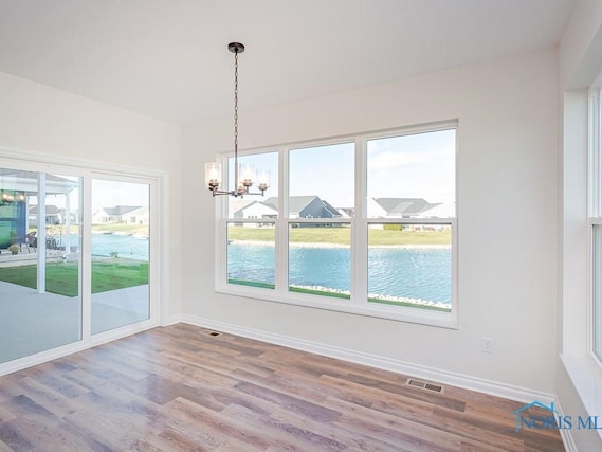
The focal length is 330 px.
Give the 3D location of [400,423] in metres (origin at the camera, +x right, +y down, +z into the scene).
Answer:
(0.73, 1.45, 2.48)

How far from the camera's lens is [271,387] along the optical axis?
2.98 metres

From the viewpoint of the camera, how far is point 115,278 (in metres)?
4.22

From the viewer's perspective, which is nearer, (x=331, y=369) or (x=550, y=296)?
(x=550, y=296)

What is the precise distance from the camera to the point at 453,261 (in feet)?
10.4

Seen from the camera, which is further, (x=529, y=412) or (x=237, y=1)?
(x=529, y=412)

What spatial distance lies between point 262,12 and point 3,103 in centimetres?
270

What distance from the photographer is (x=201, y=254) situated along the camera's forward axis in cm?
466

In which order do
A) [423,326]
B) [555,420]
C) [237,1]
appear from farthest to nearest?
[423,326] > [555,420] > [237,1]

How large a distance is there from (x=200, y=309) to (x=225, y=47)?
3399mm

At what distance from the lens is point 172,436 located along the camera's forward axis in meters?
2.28

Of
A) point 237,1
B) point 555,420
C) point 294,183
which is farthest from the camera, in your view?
point 294,183

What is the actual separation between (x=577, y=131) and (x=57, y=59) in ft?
13.6

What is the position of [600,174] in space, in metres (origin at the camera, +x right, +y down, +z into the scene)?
(1.97, -0.34, 2.27)

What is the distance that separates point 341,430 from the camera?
2399 millimetres

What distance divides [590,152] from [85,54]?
3945 mm

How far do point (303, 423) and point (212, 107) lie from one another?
3.53 m

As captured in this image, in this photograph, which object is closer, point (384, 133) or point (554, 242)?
point (554, 242)

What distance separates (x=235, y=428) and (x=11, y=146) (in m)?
3.29

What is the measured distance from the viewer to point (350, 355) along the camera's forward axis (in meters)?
3.57

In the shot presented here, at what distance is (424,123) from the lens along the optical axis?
10.6 feet

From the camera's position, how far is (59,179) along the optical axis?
3592 millimetres

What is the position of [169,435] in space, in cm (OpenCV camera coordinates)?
(-91, 146, 229)
